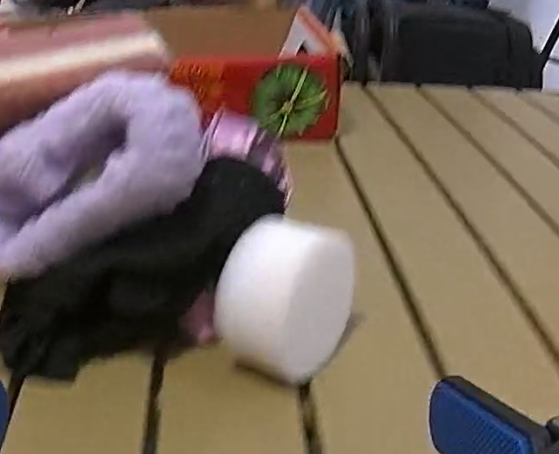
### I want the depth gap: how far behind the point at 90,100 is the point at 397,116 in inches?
14.3 inches

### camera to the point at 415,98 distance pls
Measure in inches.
25.3 inches

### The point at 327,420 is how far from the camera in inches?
9.6 inches

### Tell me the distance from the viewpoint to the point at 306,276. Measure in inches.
9.6 inches

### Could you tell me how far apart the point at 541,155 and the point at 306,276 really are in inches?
13.8 inches

